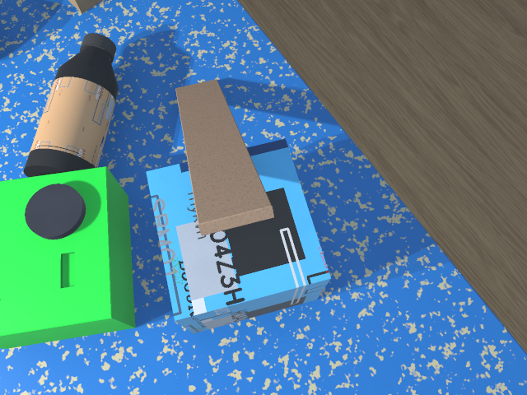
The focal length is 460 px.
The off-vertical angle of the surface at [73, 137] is 59 degrees.
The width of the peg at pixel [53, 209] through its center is 41 millimeters.
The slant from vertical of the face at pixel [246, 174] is 54 degrees.
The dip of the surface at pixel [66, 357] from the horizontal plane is 0 degrees.
